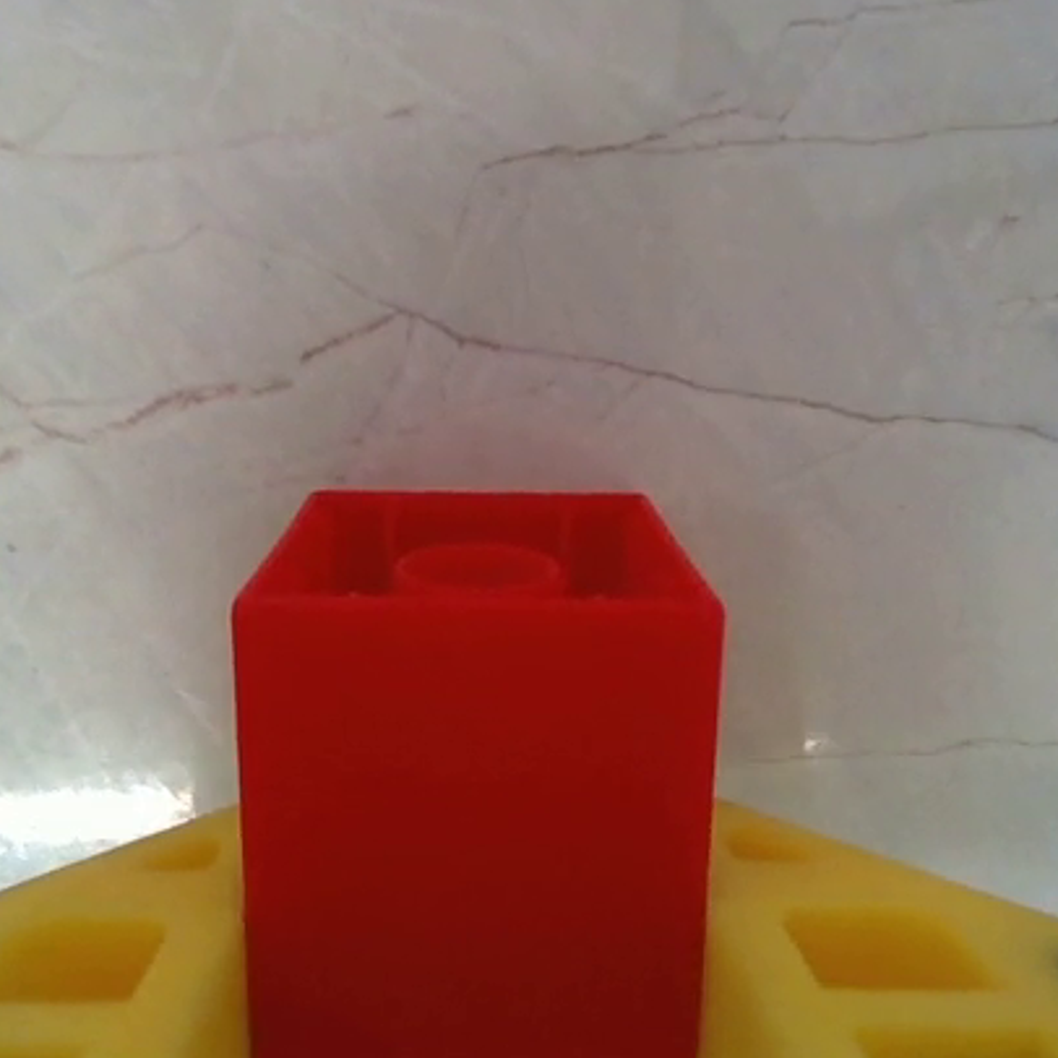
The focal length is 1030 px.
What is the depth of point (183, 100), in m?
0.090
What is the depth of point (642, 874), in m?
0.066
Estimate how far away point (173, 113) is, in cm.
9.1
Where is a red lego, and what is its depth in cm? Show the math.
Pixel: (480, 673)
Edge pixels: (243, 790), (712, 790)
Size in the image = 712 - 243 = 469 px
Actual size ≈ 3.0 cm
Distance = focal length · actual size / size in the image = 1030 · 3.0 / 469 = 6.6 cm
